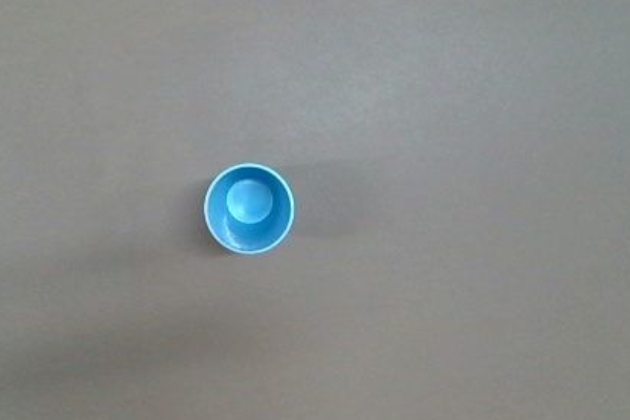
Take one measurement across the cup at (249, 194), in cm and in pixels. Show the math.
True size ~ 8.6 cm
Edges: (249, 163), (249, 253)
Size in pixels = 253 - 163 = 90 px
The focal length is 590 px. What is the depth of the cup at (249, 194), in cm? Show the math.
Depth = focal length * true size / size in pixels = 590 * 8.6 / 90 = 56.4 cm
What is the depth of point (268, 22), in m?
0.588
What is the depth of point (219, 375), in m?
0.640
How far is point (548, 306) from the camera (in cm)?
62.4
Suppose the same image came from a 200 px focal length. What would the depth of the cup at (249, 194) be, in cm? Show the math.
Depth = focal length * true size / size in pixels = 200 * 8.6 / 90 = 19.1 cm
